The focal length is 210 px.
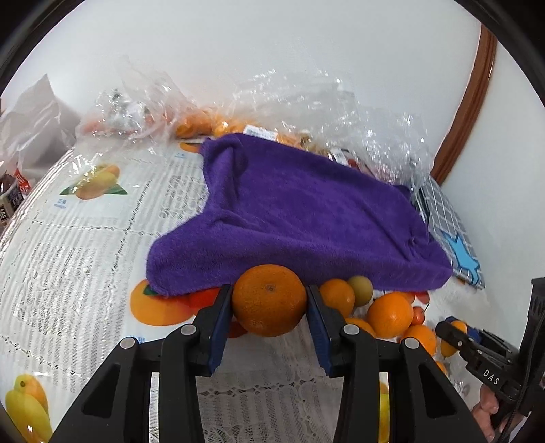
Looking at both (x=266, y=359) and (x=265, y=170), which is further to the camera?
(x=265, y=170)

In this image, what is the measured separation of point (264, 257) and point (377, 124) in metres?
0.403

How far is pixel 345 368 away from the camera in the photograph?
0.064 m

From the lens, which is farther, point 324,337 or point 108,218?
point 108,218

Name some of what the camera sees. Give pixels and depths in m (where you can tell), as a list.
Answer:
- large orange [269, 300]: 0.102 m
- purple towel [300, 217]: 0.229 m
- tabletop [75, 259]

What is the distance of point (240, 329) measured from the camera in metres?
0.128

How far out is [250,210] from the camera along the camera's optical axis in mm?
209

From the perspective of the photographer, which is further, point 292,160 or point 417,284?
point 292,160

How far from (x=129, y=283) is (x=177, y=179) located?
140 mm

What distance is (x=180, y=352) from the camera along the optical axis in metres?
0.062

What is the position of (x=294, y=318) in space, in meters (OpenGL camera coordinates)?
(0.013, -0.043, -0.103)

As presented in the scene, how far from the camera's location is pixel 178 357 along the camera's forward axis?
0.194 feet

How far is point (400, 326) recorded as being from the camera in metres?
0.133

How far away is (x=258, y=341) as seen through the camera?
0.125 m

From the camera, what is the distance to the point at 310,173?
0.317 metres

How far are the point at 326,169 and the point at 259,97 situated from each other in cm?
18.8

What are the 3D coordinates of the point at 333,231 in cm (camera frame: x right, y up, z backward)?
(7.3, 0.5, -23.2)

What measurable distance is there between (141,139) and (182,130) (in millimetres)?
79
